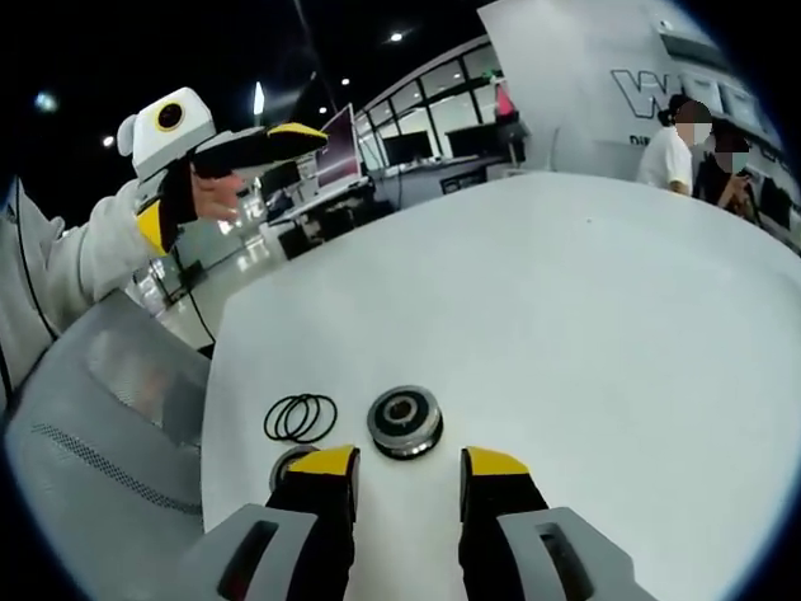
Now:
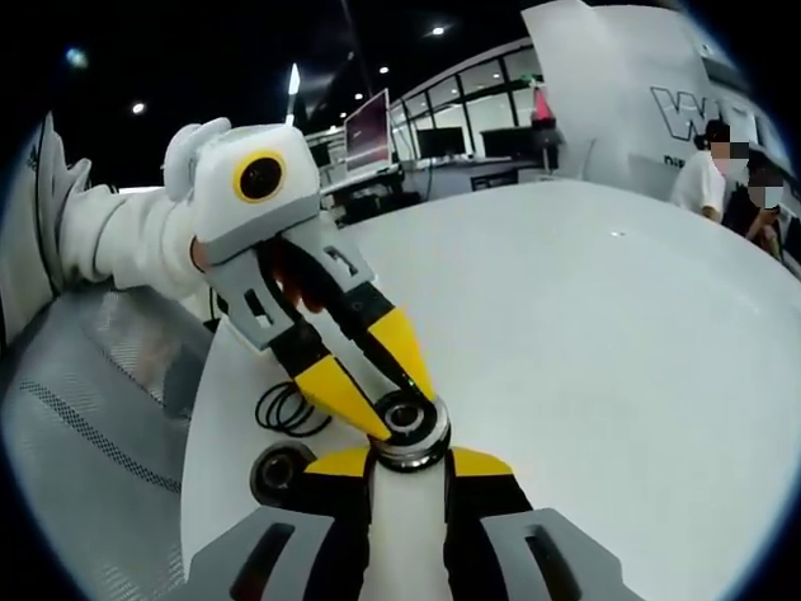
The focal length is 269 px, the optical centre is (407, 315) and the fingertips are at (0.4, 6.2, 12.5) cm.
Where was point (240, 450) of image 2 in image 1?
[254, 464]
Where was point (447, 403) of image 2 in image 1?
[436, 395]
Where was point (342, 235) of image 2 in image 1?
[320, 252]
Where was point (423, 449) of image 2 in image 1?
[418, 437]
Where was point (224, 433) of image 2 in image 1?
[235, 449]
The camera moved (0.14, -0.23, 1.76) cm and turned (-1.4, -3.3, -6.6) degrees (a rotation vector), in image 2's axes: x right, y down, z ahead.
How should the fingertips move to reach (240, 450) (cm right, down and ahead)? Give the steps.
In image 1: (254, 464)
Lens distortion: significant, but it mostly cancels in the depth
Without the rotation = (254, 464) rotated by (1.4, 3.3, 6.6) degrees = (261, 434)
Shift in x = 261 − 240 = 21 px
Pixels from centre = 261 − 407 = -146 px
Depth = (focal length × move right − pixels from centre × move ahead) / shift = (269 × 0.14 − (-146) × 1.76) / 21 = (37.66 − (-256.96)) / 21 = 294.62 / 21 = 14.0 cm
Right of the camera ≈ -11.3 cm
Down from the camera ≈ 9.1 cm
Offset = (right, down, depth) − fingertips = (-11.3, 9.1, 14.0) − (0.4, 6.2, 12.5) = (-11.7, 2.9, 1.5) cm
Would the fingertips close on that exact spot? no
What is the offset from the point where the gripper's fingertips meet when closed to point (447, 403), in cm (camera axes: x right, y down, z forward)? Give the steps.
In image 1: (436, 395)
Lens distortion: too large to triangulate
Depth ≈ 15.0 cm
Right of the camera ≈ 2.4 cm
Down from the camera ≈ 5.1 cm
Offset = (right, down, depth) − fingertips = (2.4, 5.1, 15.0) − (0.4, 6.2, 12.5) = (2.0, -1.1, 2.5) cm
Would the fingertips close on that exact spot? no
